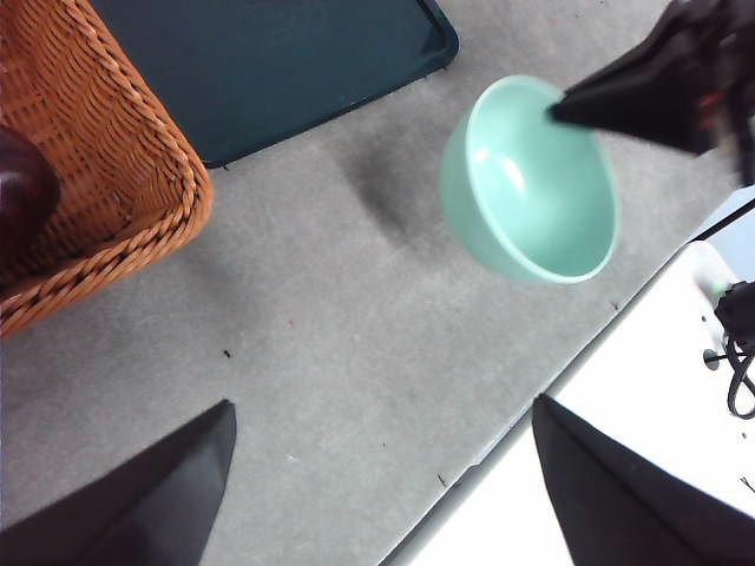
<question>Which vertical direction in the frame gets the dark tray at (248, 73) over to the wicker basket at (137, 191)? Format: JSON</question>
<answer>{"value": "down"}</answer>
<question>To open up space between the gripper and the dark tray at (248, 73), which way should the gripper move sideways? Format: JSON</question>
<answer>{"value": "right"}</answer>
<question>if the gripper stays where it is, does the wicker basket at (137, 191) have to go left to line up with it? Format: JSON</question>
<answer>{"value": false}</answer>
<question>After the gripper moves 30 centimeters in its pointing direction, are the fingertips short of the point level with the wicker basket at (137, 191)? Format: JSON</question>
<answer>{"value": false}</answer>
